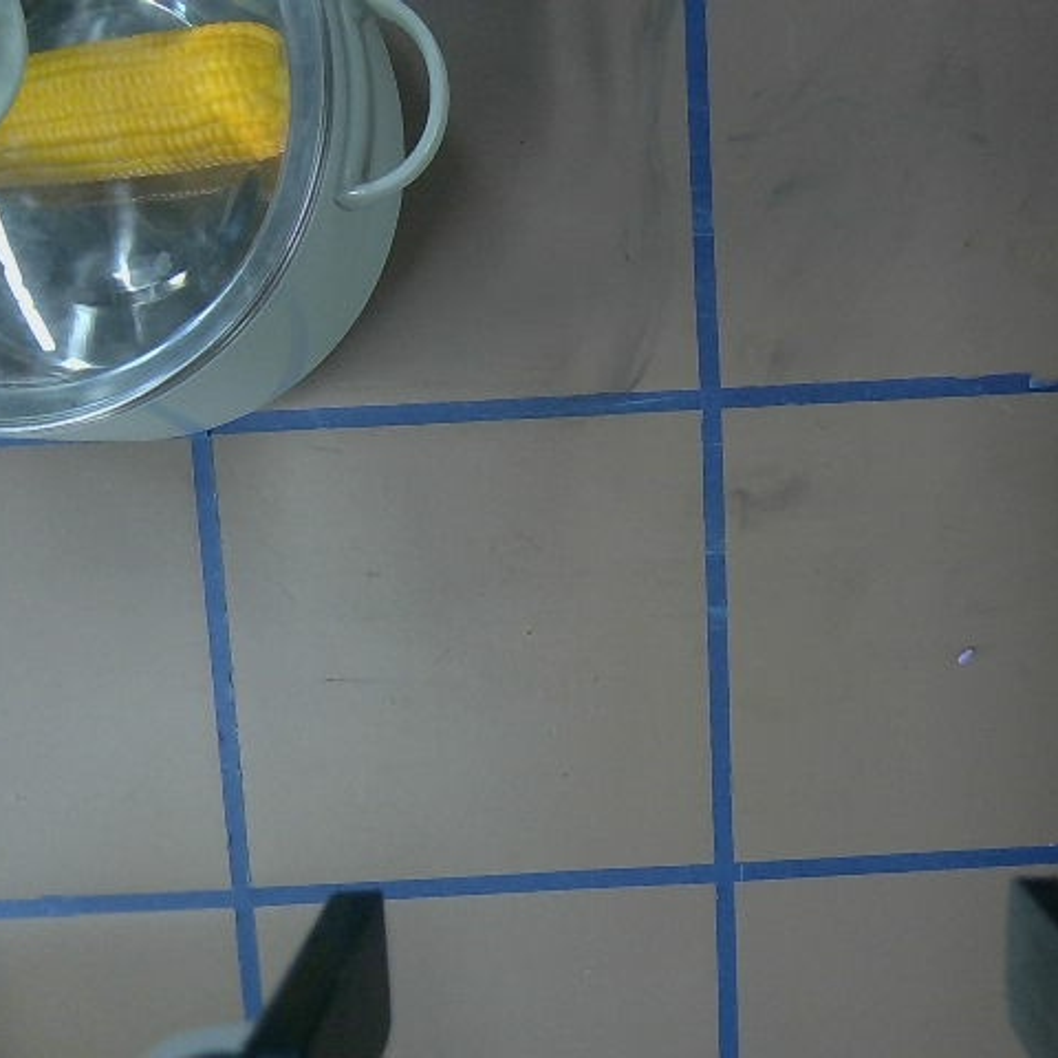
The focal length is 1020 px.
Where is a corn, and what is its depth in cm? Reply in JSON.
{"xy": [126, 100], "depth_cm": 38.4}
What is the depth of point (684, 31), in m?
0.463
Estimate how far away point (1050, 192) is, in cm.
47.4
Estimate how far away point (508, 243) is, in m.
0.474
